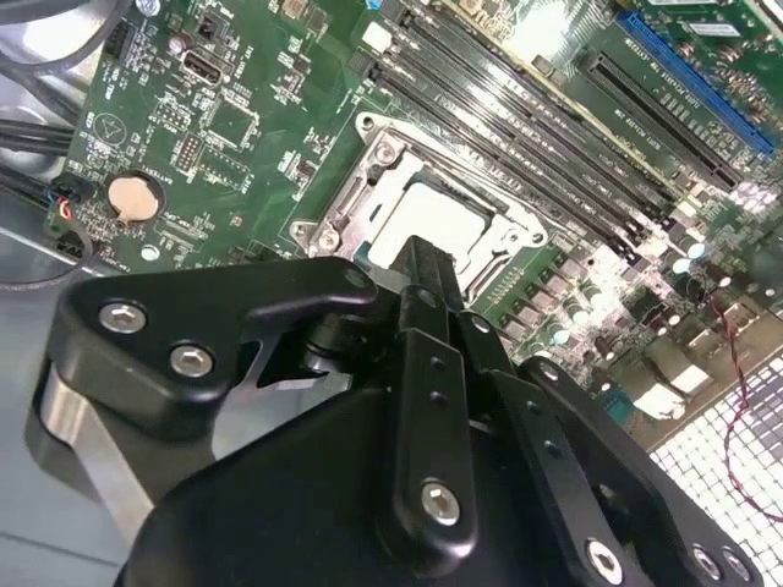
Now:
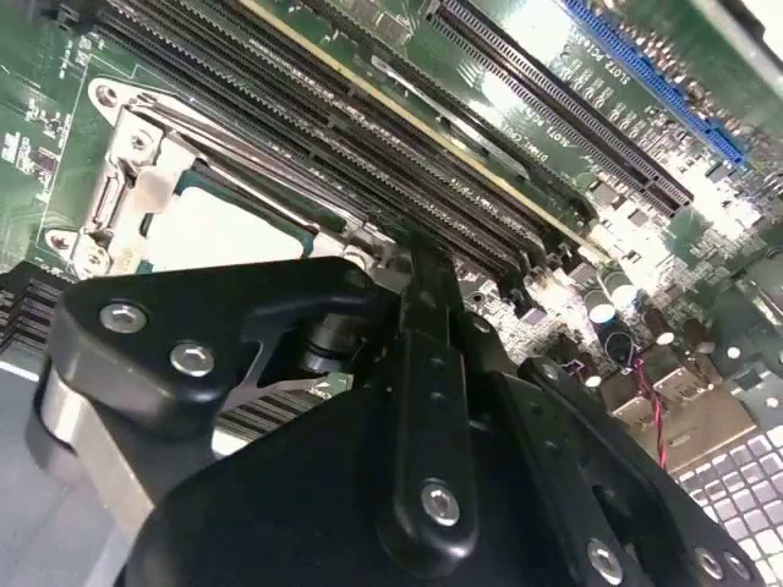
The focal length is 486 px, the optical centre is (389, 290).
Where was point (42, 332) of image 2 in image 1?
hidden
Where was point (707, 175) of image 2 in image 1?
[747, 165]
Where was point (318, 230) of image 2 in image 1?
[495, 212]
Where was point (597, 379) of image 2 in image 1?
[677, 318]
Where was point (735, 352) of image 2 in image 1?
[771, 292]
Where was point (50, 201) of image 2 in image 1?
[301, 199]
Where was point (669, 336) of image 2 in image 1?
[728, 280]
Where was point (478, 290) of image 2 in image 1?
[593, 255]
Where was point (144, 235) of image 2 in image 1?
[371, 221]
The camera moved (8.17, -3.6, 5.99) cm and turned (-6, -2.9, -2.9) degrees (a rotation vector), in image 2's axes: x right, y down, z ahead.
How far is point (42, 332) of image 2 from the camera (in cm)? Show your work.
Same point in image 1: hidden, so can't triangulate
Depth by eye ≈ 18.2 cm
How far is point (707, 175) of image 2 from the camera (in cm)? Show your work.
Same point in image 1: (747, 165)
Lens distortion: small
With the camera's turn undone = (747, 165) rotated by (6, 2.9, 2.9) degrees = (807, 123)
Disparity in x = 807 - 707 = 100 px
Pixels from centre = 807 - 389 = 418 px
Depth = (focal length · move right - pixels from centre · move ahead) / disparity = (486 · 8.17 - 418 · 5.99) / 100 = (3970.62 - 2503.82) / 100 = 1466.8 / 100 = 14.7 cm
